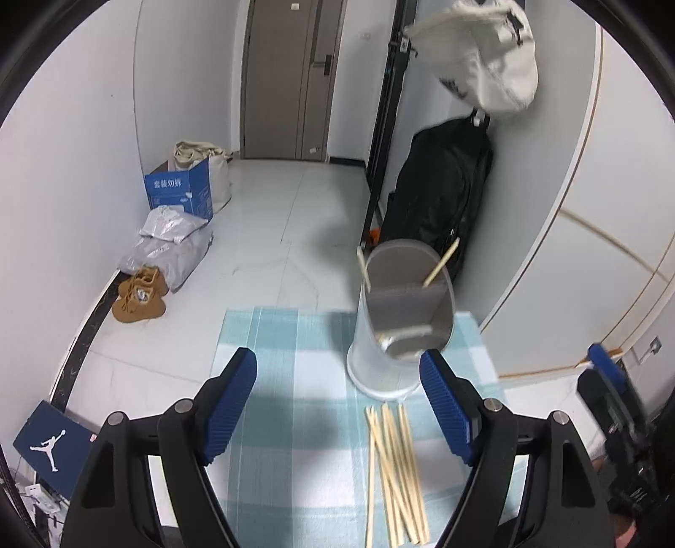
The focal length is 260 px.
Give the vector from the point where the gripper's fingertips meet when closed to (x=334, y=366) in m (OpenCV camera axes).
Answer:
(-0.004, 0.076, 0.225)

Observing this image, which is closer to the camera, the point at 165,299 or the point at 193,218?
the point at 165,299

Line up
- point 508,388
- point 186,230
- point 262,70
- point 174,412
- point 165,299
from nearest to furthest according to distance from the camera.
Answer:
point 174,412, point 508,388, point 165,299, point 186,230, point 262,70

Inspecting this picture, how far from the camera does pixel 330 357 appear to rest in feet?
1.198

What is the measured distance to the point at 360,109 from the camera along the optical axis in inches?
76.17

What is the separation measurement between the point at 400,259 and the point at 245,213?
54.04 inches

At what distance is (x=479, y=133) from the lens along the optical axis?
40.1 centimetres

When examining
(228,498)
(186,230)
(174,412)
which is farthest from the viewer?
(186,230)

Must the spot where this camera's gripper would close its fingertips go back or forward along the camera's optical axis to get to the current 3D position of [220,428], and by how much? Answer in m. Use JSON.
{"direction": "back", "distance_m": 0.060}

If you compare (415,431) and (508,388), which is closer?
(415,431)

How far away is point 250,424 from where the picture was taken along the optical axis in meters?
0.274

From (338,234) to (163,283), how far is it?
0.898 metres

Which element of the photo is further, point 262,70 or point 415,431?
point 262,70

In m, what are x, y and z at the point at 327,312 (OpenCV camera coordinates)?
(-0.016, 0.040, 0.426)

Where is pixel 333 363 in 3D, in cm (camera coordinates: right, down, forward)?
(-0.6, 10.7, 35.8)

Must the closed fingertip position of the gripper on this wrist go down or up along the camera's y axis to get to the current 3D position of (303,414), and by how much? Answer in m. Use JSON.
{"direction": "down", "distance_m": 0.124}

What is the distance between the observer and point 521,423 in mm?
62

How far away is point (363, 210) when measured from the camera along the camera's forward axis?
1617mm

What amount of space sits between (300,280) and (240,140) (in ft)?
6.087

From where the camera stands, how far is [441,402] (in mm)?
85

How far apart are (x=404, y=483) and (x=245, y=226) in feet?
4.501

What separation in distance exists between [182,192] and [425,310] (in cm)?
121.8

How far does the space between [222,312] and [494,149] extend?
0.981m

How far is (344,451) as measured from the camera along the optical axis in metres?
0.266

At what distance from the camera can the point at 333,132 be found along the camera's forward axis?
6.879ft

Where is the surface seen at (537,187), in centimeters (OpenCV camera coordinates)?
(33.0, -16.5, 31.1)

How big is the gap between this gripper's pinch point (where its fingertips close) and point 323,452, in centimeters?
20.8
